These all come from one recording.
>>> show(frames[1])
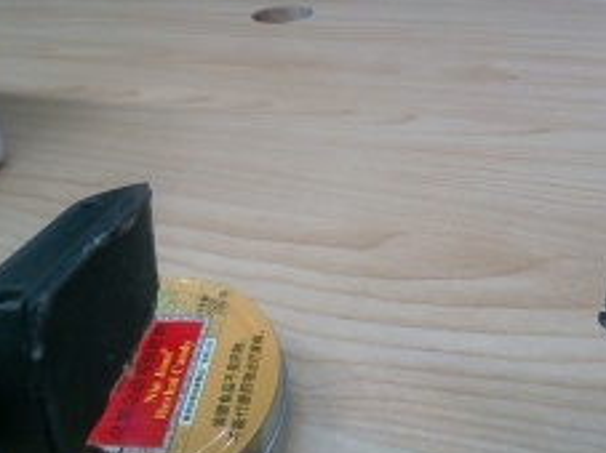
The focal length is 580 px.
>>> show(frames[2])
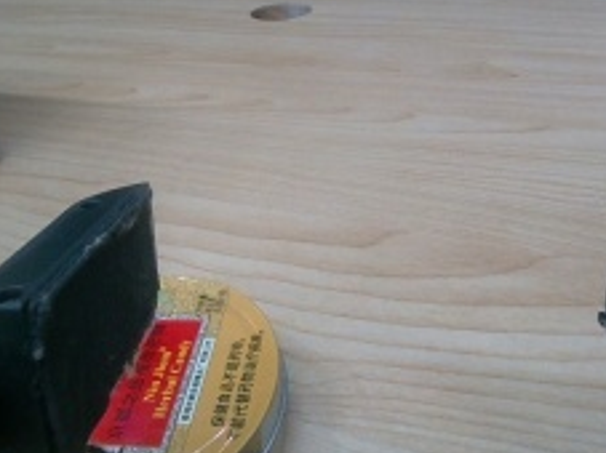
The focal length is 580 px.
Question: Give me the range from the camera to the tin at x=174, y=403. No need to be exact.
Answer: 5 inches

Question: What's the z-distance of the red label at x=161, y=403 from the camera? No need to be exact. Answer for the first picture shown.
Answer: 5 inches

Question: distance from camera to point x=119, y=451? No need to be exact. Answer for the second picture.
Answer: 5 inches

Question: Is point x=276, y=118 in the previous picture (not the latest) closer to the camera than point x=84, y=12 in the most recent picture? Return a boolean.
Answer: true

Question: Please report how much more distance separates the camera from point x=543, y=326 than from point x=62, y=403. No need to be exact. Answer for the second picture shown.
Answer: 4 inches

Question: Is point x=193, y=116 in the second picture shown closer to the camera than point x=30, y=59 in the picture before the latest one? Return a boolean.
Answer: true

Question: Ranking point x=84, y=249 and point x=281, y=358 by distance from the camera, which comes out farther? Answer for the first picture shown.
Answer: point x=281, y=358

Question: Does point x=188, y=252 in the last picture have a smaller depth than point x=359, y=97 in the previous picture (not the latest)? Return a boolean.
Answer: true

